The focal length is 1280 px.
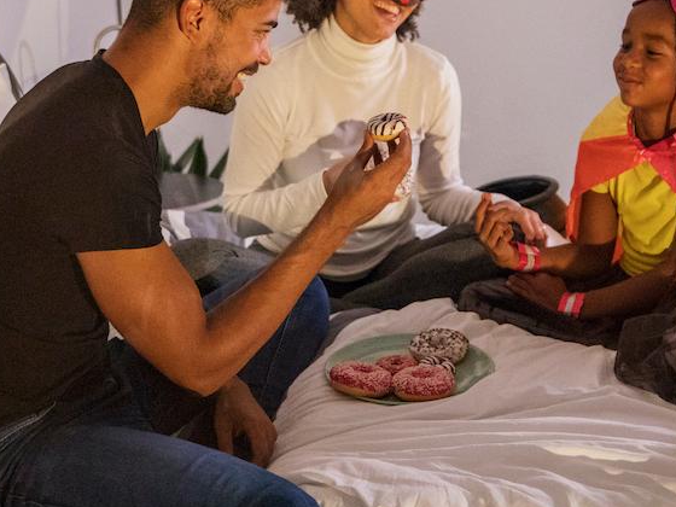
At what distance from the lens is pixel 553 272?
8.52 ft

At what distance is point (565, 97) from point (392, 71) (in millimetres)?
1563

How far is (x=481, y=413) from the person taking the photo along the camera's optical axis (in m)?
2.19

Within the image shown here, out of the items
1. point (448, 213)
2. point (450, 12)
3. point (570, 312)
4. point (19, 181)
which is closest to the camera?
point (19, 181)

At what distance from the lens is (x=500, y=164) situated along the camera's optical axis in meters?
4.41

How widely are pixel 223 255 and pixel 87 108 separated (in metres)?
0.83

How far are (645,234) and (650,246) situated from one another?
0.09 ft

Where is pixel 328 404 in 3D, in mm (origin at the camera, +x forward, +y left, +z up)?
(2243, 15, -263)

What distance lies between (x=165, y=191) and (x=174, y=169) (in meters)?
0.21

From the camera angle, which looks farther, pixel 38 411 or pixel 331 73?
pixel 331 73

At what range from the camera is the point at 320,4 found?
283cm

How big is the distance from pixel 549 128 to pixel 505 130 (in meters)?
0.15

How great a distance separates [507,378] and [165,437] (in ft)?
2.32

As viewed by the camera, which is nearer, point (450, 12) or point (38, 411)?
point (38, 411)

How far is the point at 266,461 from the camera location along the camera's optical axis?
82.7 inches

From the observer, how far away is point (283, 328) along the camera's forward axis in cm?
242

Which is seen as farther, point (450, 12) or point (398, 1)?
point (450, 12)

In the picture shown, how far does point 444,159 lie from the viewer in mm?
2987

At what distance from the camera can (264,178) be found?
113 inches

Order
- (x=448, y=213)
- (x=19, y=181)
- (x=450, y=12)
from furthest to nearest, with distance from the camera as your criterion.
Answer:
(x=450, y=12) > (x=448, y=213) > (x=19, y=181)

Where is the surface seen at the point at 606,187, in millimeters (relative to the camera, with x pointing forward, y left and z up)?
(2535, -539, 132)

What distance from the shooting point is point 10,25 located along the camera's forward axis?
3.35 meters

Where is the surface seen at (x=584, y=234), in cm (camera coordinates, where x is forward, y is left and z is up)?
(258, -50, 4)
